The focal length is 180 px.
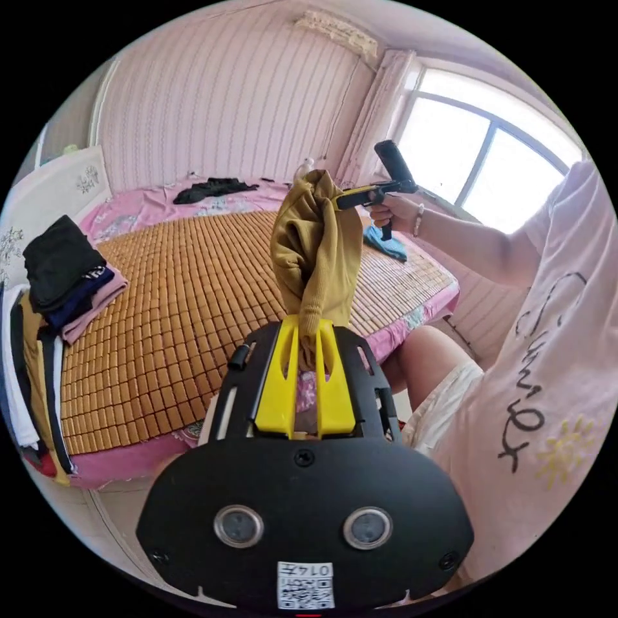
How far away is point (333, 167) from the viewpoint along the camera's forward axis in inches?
87.40

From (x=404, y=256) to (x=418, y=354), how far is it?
72.4 centimetres

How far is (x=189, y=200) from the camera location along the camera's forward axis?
3.077 ft

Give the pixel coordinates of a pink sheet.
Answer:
(141,205)

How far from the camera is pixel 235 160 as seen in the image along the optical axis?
1.579m

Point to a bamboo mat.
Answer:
[186, 289]

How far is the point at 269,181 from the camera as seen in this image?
1.677 m

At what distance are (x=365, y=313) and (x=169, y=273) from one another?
2.282 ft

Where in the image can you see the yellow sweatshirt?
(317, 251)

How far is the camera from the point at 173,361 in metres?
0.344

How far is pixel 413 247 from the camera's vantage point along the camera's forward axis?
132.5cm

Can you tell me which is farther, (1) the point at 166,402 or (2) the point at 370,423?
(1) the point at 166,402

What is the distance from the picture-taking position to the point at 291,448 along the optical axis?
0.047 metres

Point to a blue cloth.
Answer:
(386, 243)

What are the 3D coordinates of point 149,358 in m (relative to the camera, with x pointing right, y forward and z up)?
(-0.377, 0.323, -0.112)

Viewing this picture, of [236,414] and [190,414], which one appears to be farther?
[190,414]

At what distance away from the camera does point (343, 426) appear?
5.9cm

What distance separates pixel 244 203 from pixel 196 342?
3.545ft

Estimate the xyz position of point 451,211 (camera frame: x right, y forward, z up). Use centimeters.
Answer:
(162.0, 153.2, 112.9)

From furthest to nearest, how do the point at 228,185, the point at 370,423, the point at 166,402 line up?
the point at 228,185 → the point at 166,402 → the point at 370,423

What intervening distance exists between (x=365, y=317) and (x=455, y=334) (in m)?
1.993
